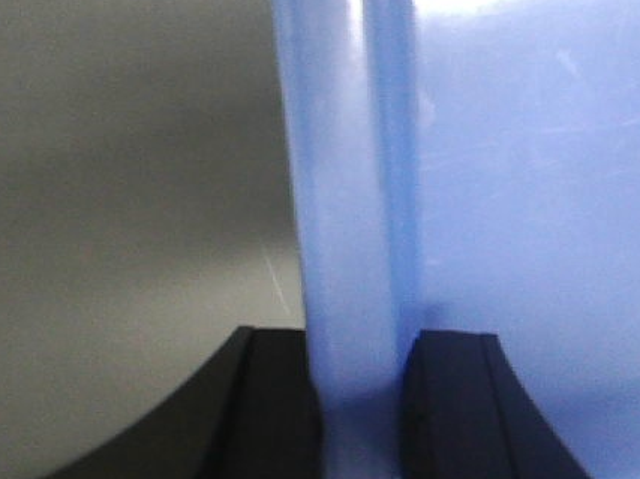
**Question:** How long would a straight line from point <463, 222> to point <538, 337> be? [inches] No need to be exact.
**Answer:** Around 1 in, point to point.

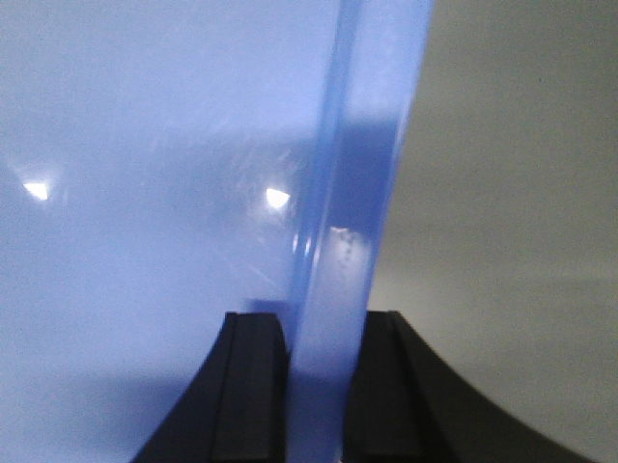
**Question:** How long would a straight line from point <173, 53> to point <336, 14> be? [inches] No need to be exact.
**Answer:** Around 2 in, point to point.

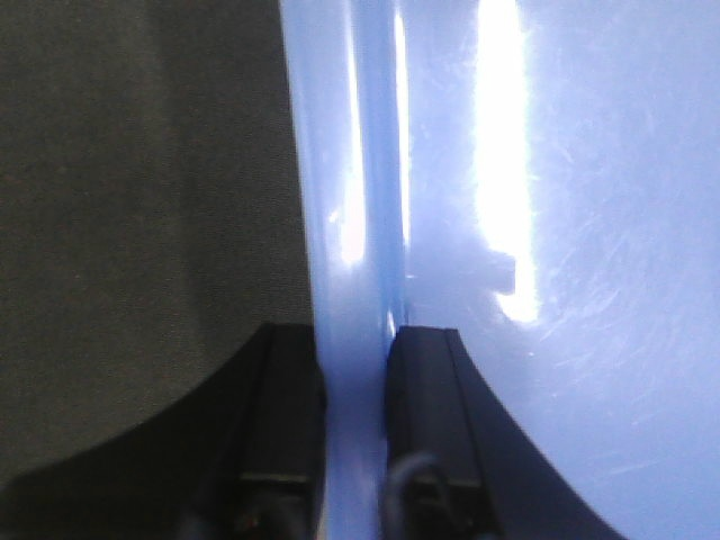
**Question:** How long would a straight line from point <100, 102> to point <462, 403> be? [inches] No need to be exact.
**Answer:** Around 10 in, point to point.

